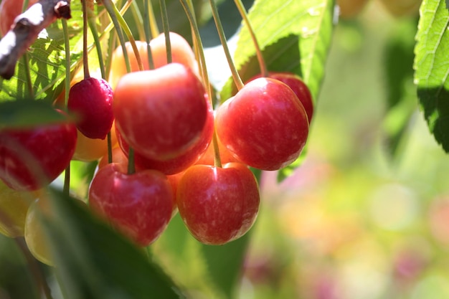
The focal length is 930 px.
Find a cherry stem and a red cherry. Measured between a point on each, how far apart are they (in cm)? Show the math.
Cherry stem: at (97, 46), depth ≈ 24.3 cm
Red cherry: at (161, 110), depth ≈ 21.1 cm
Gap in the image plane ≈ 2.6 cm
Depth gap = 24.3 − 21.1 = 3.2 cm
Distance = √(gap in the image plane² + depth gap²) = √(2.6² + 3.2²) = 4.1 cm
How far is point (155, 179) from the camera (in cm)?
23.2
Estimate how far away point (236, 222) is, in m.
0.240
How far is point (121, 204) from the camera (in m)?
0.227
